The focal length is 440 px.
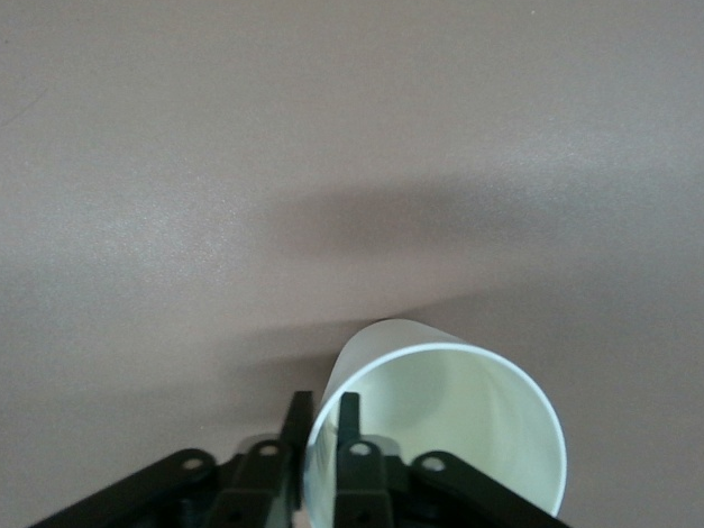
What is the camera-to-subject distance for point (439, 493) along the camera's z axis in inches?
3.98

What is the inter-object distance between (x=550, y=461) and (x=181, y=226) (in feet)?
0.560

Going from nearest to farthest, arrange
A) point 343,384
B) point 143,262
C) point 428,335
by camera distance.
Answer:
point 343,384, point 428,335, point 143,262

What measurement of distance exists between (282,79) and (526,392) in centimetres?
16.0

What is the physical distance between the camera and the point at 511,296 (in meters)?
0.206

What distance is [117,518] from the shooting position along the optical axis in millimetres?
91

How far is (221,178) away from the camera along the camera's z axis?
19.2cm

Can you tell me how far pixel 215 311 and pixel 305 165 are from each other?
3.05 inches

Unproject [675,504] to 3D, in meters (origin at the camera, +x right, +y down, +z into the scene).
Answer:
(0.166, 0.124, 0.221)

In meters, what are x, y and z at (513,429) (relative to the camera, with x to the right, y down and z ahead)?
(0.061, 0.063, 0.164)

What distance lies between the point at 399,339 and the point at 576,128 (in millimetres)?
138

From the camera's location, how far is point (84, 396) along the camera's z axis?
19.5 centimetres

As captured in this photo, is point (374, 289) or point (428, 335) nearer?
point (428, 335)

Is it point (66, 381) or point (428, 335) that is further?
point (66, 381)

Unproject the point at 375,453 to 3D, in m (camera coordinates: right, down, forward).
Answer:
(0.006, 0.051, 0.117)

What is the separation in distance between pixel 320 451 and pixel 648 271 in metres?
0.179

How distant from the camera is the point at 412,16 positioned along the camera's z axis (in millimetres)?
193

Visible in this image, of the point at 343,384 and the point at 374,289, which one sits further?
the point at 374,289

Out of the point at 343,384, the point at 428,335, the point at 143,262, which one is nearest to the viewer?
the point at 343,384

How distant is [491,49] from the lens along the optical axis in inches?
7.74

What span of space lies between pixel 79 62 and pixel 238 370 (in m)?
0.150

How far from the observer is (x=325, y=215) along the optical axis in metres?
0.197

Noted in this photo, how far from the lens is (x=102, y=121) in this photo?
0.613 feet
